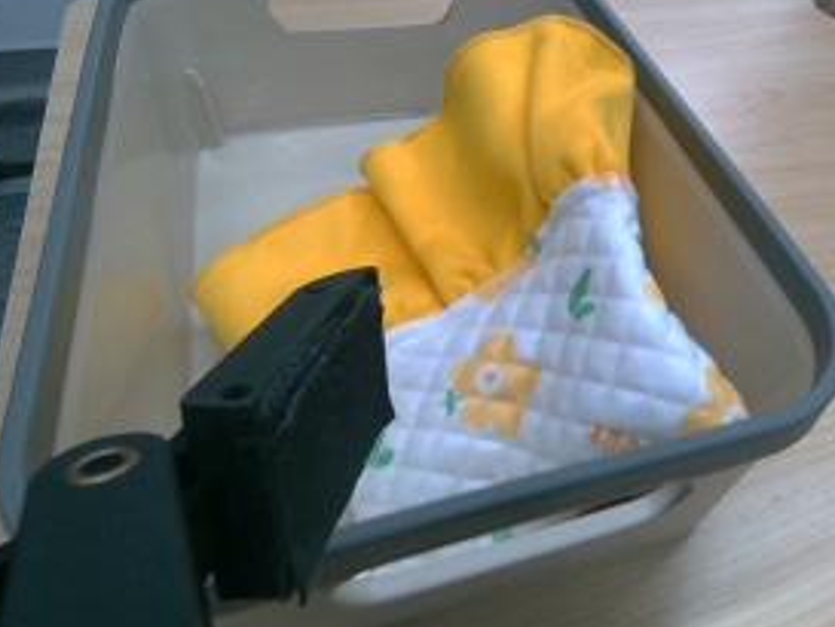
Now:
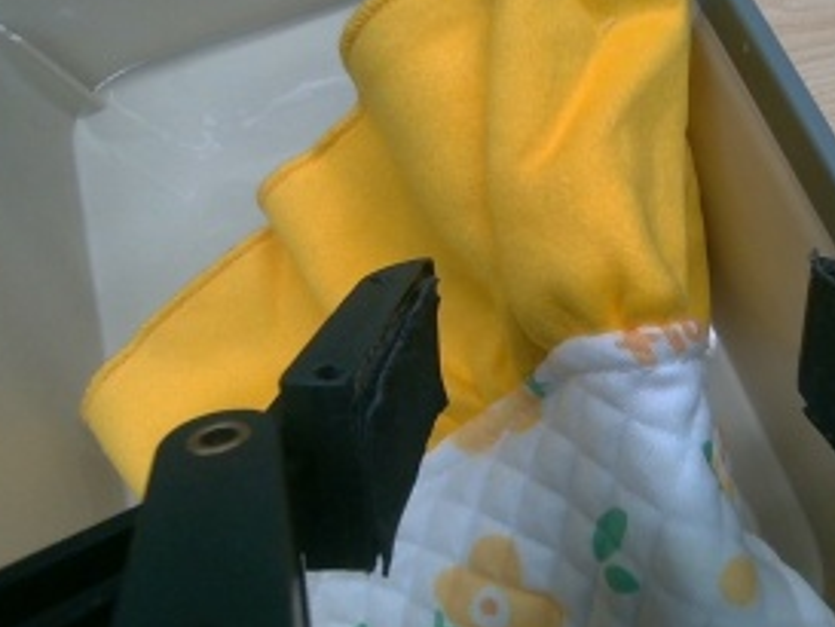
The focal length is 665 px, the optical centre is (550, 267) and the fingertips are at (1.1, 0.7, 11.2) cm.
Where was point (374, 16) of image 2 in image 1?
[467, 52]
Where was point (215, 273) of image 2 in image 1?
[316, 206]
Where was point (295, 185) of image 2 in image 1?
[387, 155]
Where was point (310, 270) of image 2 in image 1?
[389, 199]
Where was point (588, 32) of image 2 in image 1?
[583, 72]
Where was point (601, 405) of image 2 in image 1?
[581, 219]
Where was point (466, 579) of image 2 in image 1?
[474, 363]
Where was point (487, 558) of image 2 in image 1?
[491, 346]
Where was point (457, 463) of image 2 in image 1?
[472, 308]
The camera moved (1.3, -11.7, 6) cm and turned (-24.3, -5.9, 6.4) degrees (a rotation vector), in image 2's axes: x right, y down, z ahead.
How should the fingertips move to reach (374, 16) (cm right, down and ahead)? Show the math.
Same point in image 1: (467, 52)
Lens distortion: small
Without the rotation = (467, 52) rotated by (24.3, 5.9, -6.4) degrees = (475, -319)
Parallax in y = -319 - 16 = -335 px
Pixels from centre = -319 - 267 = -586 px
Depth = (focal length · move down - pixels from centre · move ahead) / parallax = (665 · (-11.7) - (-586) · 6) / (-335) = (-7780.5 - (-3516)) / (-335) = -4264.5 / (-335) = 12.7 cm
Right of the camera = (x - centre x) · depth / focal length = (374 - 550) · 12.7 / 665 = -3.4 cm
Down from the camera = (y - centre y) · depth / focal length = (16 - 267) · 12.7 / 665 = -4.8 cm
Offset = (right, down, depth) - fingertips = (-3.4, -4.8, 12.7) - (1.1, 0.7, 11.2) = (-4.5, -5.5, 1.5) cm
Would closing now pinch that exact spot? no
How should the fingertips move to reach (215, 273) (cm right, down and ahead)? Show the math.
Same point in image 1: (316, 206)
Lens distortion: small
Without the rotation = (316, 206) rotated by (24.3, 5.9, -6.4) degrees = (343, -74)
Parallax in y = -74 - 273 = -347 px
Pixels from centre = -74 - 267 = -341 px
Depth = (focal length · move down - pixels from centre · move ahead) / parallax = (665 · (-11.7) - (-341) · 6) / (-347) = (-7780.5 - (-2046)) / (-347) = -5734.5 / (-347) = 16.5 cm
Right of the camera = (x - centre x) · depth / focal length = (215 - 550) · 16.5 / 665 = -8.3 cm
Down from the camera = (y - centre y) · depth / focal length = (273 - 267) · 16.5 / 665 = 0.1 cm
Offset = (right, down, depth) - fingertips = (-8.3, 0.1, 16.5) - (1.1, 0.7, 11.2) = (-9.4, -0.6, 5.3) cm
Would closing now pinch that exact spot? no
